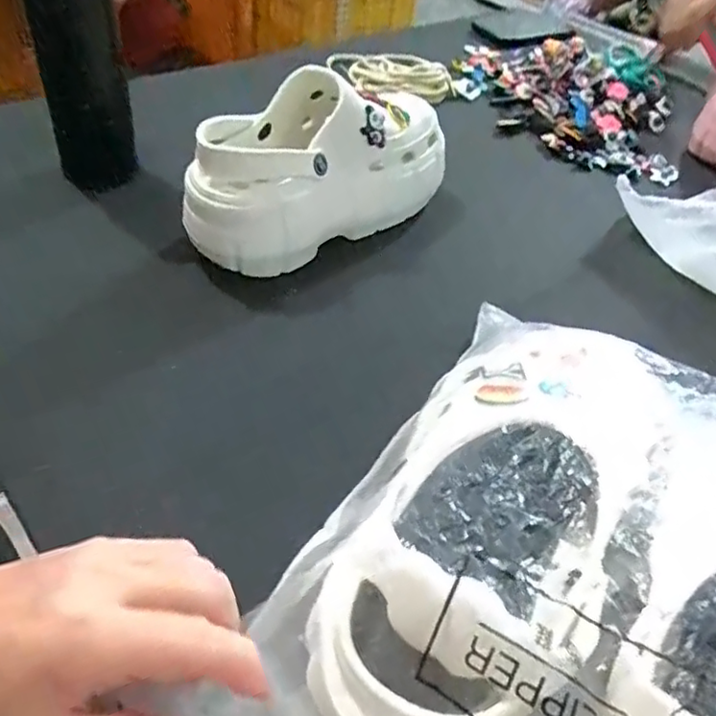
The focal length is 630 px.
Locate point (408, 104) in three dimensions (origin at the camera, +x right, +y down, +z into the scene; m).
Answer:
(0.043, -0.214, 0.528)

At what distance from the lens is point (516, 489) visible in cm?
25.4

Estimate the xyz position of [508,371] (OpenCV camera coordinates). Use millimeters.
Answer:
(82, 8, 340)

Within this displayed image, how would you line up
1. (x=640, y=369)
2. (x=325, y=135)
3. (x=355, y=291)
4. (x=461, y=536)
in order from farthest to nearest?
(x=355, y=291) → (x=325, y=135) → (x=640, y=369) → (x=461, y=536)

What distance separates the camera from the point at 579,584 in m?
0.227

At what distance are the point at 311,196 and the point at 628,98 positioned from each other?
0.514 m

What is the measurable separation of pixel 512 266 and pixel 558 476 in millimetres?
358

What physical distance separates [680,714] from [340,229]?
1.289ft

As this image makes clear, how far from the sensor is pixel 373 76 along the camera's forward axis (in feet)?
2.414

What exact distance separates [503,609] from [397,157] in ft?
1.272

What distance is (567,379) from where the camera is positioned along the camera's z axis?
1.096 ft

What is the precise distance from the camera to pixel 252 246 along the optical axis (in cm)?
45.0

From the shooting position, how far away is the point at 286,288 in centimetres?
50.9

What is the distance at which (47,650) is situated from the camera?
0.197m

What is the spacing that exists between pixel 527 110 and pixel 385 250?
13.32 inches

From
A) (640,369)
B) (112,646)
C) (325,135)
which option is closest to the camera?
(112,646)

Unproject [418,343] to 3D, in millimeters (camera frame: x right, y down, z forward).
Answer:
(55, -13, 567)

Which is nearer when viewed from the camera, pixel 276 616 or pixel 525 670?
pixel 525 670

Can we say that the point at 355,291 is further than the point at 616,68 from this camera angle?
No

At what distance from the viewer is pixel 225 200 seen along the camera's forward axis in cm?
43.4

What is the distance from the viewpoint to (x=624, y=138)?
0.709 metres

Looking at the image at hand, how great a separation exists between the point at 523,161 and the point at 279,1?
61.89 inches

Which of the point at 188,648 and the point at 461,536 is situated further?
the point at 461,536
